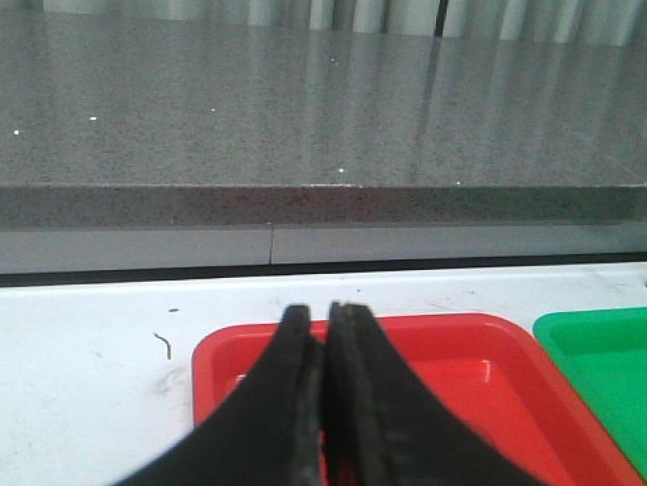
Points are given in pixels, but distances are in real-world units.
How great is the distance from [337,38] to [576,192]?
1.986 feet

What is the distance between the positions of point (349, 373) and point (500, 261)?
599mm

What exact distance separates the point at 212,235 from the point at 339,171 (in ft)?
0.429

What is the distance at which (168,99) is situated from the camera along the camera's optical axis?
2.415 feet

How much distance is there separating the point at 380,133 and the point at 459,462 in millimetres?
651

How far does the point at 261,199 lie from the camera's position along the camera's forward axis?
0.568 metres

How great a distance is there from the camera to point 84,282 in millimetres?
580

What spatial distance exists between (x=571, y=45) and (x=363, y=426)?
1.317 meters

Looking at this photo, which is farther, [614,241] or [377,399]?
[614,241]

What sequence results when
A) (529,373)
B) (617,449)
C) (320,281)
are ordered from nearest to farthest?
(617,449), (529,373), (320,281)

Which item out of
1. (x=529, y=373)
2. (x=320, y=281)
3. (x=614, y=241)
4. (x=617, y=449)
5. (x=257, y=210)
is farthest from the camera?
(x=614, y=241)

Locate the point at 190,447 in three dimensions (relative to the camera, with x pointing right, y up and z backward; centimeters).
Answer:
(-1.5, -2.3, -7.5)

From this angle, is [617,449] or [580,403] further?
[580,403]

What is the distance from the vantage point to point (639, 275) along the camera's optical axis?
68.1 cm

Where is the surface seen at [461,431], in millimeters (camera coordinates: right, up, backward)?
(17, -23, -80)

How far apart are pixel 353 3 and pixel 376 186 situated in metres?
0.704

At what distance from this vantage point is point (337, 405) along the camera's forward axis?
3.96 inches

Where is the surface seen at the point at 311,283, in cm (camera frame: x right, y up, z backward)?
(-1.1, -3.8, -61.2)

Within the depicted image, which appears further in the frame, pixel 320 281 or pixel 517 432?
pixel 320 281

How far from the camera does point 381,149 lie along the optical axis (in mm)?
663

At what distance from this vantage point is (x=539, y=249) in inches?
26.46

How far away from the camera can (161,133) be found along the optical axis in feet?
2.109

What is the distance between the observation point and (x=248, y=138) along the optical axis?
25.76 inches
